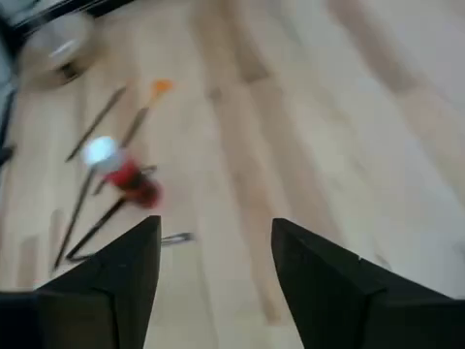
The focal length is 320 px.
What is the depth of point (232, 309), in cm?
26.8
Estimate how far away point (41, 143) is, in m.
0.46
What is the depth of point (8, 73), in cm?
54.5
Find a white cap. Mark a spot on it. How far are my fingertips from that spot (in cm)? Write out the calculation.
Where the fingertips would meet: at (218, 229), depth ~ 10.9 cm
White cap: at (103, 155), depth ~ 26.9 cm
Forward = object depth - fingertip depth = 26.9 - 10.9 = 16.0 cm
Right of the fingertips ~ -8.3 cm
Down from the fingertips ~ -3.6 cm
Total distance = sqrt(forward**2 + right**2 + down**2) = sqrt(16.0**2 + (-8.3)**2 + (-3.6)**2) = 18.4 cm
